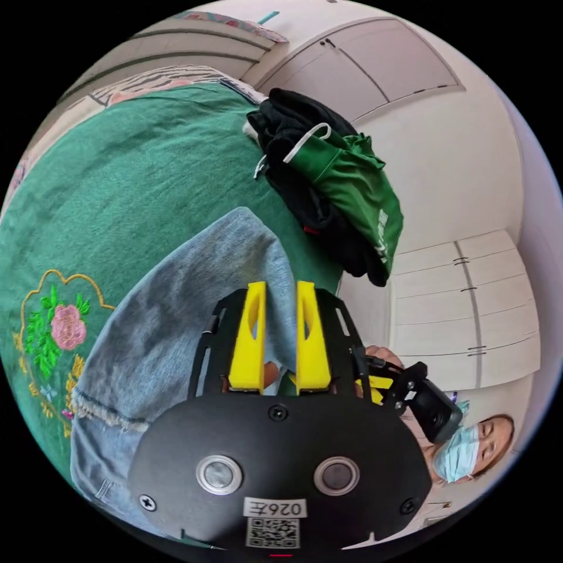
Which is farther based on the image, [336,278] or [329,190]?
[336,278]

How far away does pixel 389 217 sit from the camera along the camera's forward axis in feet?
1.719

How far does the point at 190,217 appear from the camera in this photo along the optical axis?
0.928 ft

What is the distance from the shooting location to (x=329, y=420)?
45 millimetres

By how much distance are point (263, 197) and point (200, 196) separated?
0.179 meters

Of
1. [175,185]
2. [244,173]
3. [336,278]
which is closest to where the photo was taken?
[175,185]

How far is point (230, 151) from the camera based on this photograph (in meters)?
0.362

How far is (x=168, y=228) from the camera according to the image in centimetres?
25.2

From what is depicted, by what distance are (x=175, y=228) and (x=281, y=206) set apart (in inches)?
12.22

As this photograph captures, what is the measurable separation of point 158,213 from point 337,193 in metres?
0.392

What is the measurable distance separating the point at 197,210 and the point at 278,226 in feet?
0.719

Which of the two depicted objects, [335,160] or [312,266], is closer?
[335,160]

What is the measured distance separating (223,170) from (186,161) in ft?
0.320

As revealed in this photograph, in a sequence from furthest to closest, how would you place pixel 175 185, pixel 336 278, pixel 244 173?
pixel 336 278, pixel 244 173, pixel 175 185

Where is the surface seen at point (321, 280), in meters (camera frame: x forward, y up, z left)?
(0.524, 0.024, -0.120)

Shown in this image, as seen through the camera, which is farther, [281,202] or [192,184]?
[281,202]

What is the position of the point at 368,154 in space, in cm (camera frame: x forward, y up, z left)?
(37.8, 41.3, -26.0)

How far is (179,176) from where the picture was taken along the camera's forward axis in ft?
0.877

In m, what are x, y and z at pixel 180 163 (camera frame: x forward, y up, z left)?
(0.267, 0.280, 0.234)

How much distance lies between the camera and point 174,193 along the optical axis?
0.261m

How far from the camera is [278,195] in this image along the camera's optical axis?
46.3cm

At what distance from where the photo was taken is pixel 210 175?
319 mm
